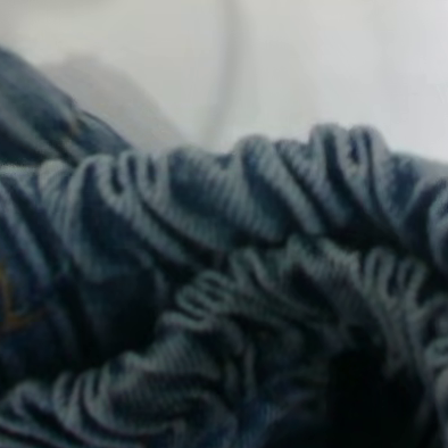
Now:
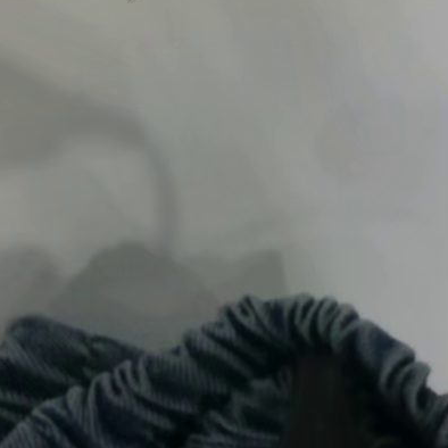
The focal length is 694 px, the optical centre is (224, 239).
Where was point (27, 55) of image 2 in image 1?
out of view
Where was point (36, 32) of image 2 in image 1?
out of view
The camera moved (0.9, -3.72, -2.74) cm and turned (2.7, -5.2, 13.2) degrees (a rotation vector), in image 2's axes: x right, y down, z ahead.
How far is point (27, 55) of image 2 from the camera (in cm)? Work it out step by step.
In image 1: out of view, so can't triangulate
Depth: about 14.4 cm
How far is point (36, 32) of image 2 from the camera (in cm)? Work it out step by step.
In image 1: out of view, so can't triangulate
Depth: about 14.6 cm
